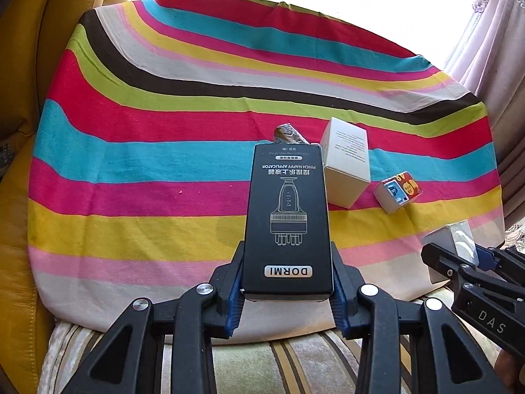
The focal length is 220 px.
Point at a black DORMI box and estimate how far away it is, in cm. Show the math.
Location: (286, 254)
Edges: (246, 221), (328, 221)
Apparent span = 328 - 246 = 82 px
Physical span ≈ 3.7 cm
Depth = focal length * physical span / apparent span = 220 * 3.7 / 82 = 9.9 cm
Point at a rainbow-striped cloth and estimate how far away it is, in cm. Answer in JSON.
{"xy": [165, 92], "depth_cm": 29.6}
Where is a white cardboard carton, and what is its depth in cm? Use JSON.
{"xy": [344, 141], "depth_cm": 24.2}
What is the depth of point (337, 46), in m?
0.50
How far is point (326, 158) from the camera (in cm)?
22.1
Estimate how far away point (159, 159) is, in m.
0.23
